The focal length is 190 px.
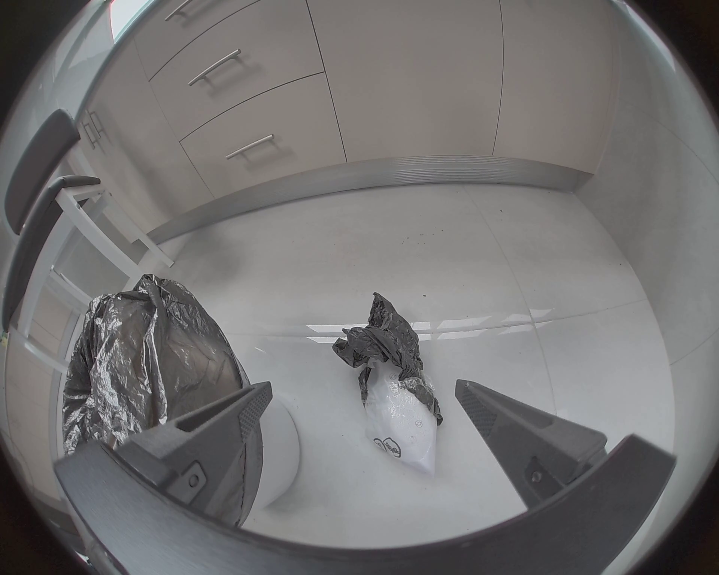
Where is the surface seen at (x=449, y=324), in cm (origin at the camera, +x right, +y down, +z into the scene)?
(14.4, 5.8, 29.1)

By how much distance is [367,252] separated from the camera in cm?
40.6

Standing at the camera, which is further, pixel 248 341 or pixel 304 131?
pixel 304 131

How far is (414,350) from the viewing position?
21.0cm

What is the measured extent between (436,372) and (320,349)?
18.3 cm

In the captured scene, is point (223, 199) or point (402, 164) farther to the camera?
point (223, 199)

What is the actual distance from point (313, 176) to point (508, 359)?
2.083ft

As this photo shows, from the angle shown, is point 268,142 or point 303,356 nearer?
point 303,356

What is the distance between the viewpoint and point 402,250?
0.393 meters

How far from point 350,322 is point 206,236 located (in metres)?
0.701

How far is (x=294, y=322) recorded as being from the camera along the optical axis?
0.340 meters

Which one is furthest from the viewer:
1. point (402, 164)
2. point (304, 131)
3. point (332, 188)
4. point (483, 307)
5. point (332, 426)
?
point (332, 188)

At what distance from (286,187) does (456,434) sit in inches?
28.26

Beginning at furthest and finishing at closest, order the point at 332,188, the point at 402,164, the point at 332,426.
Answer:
the point at 332,188
the point at 402,164
the point at 332,426

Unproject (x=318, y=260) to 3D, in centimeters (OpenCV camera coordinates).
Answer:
(-8.8, -6.0, 41.7)

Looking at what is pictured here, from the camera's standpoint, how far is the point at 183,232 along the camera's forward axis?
0.706 meters

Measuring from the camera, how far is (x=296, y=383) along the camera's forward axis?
0.277 meters

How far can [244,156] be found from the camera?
0.415m

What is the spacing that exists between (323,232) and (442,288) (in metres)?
0.310

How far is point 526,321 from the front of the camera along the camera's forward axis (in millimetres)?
265

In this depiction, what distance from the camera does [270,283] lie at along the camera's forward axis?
0.406m

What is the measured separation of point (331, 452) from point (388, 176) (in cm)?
63.9

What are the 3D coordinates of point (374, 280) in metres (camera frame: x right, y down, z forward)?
(0.029, -0.015, 0.363)
